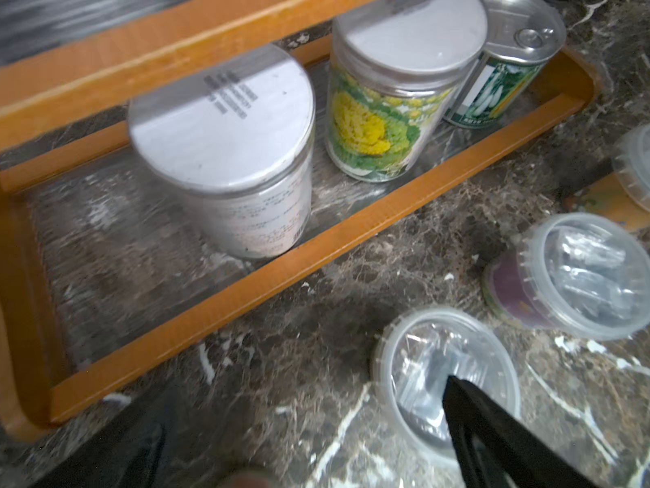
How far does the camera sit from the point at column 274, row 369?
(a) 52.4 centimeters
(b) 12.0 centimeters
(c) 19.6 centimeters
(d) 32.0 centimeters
(c)
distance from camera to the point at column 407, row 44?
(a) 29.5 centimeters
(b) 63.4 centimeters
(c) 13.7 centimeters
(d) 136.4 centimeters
(c)
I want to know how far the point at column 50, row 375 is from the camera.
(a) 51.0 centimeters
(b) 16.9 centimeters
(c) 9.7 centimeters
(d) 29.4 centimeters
(b)
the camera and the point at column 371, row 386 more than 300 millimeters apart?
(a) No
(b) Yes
(a)
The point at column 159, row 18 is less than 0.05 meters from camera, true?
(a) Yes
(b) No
(b)
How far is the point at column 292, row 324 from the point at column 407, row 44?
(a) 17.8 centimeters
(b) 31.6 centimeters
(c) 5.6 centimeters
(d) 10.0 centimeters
(a)
